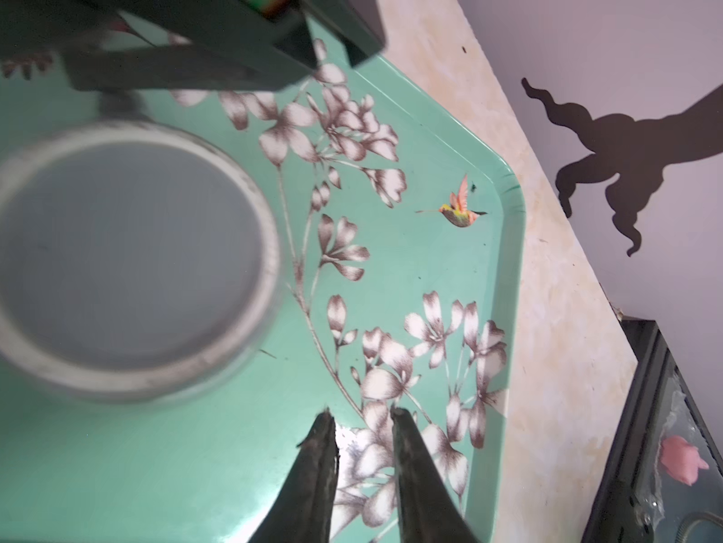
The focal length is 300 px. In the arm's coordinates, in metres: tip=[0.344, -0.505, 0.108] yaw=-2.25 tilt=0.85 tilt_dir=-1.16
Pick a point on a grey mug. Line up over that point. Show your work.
Grey mug: pixel (119, 258)
Spot straight below the gripper: (285, 396)
Gap right in the image ~ -0.083 m
Gap up in the image ~ 0.063 m
Image right, in the arm's axes = (cos(yaw), sin(yaw)) = (cos(-2.25), sin(-2.25)) = (-0.628, -0.778)
Image up, in the arm's axes = (-sin(yaw), cos(yaw)) = (0.778, -0.628)
Move = gap right * image right + gap up * image up = -0.083 * (-0.628, -0.778) + 0.063 * (0.778, -0.628) = (0.101, 0.025) m
New position = tip + move = (0.344, -0.505) + (0.101, 0.025) = (0.445, -0.480) m
Distance to move = sqrt(0.101**2 + 0.025**2) = 0.104 m
Already lined up (within 0.02 m)? 0.104 >= 0.02, so no
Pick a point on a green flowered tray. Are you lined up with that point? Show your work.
Green flowered tray: pixel (415, 254)
Spot straight below the gripper: (285, 396)
Gap right in the image ~ 0.092 m
Gap up in the image ~ 0.087 m
Image right, in the arm's axes = (cos(yaw), sin(yaw)) = (cos(-2.25), sin(-2.25)) = (-0.628, -0.778)
Image up, in the arm's axes = (-sin(yaw), cos(yaw)) = (0.778, -0.628)
Move = gap right * image right + gap up * image up = 0.092 * (-0.628, -0.778) + 0.087 * (0.778, -0.628) = (0.010, -0.126) m
New position = tip + move = (0.344, -0.505) + (0.010, -0.126) = (0.354, -0.631) m
Distance to move = sqrt(0.010**2 + (-0.126)**2) = 0.126 m
Lined up (within 0.02 m)? 0.126 >= 0.02, so no
